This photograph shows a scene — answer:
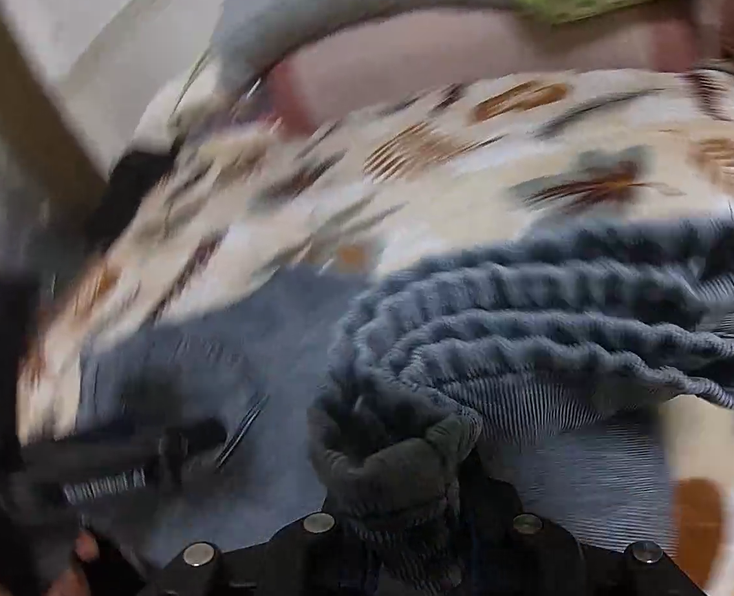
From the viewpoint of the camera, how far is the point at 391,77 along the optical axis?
25.06 inches

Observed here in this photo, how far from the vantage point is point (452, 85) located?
0.612 meters

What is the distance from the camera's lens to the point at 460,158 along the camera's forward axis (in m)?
0.415

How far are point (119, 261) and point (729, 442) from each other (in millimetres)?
805

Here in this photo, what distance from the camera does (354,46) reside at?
627mm

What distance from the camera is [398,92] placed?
650 millimetres

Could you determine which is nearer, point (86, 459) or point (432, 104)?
point (86, 459)

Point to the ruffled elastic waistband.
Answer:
(572, 314)

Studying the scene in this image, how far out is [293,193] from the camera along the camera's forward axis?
0.516 metres

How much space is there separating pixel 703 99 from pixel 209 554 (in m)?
0.659

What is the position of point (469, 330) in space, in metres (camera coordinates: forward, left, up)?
(0.129, -0.034, -0.011)

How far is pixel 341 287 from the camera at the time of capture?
30.5 cm

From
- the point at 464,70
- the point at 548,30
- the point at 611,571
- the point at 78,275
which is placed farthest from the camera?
the point at 78,275

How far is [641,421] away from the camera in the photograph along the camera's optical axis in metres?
0.155

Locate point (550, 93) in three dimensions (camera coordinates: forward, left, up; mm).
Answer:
(480, -253, 308)

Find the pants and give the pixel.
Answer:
(398, 456)

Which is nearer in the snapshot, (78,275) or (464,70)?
(464,70)

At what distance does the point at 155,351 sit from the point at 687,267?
36.9 cm

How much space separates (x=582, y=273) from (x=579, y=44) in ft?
1.969
